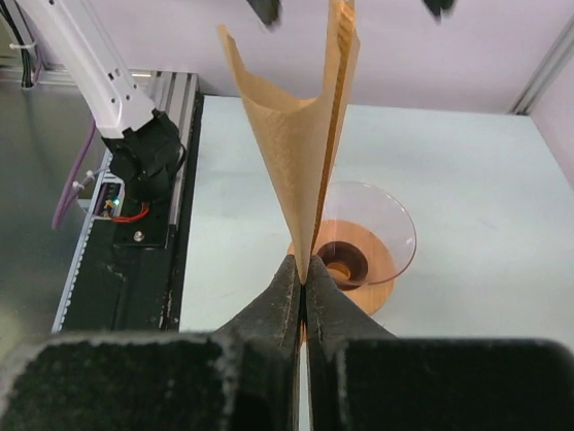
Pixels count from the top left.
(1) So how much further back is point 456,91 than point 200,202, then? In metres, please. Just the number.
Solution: 0.238
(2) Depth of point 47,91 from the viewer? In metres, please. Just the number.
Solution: 0.759
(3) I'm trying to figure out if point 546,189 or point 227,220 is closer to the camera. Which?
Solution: point 227,220
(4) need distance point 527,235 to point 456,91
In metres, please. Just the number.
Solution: 0.380
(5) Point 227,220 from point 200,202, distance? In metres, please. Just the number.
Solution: 0.054
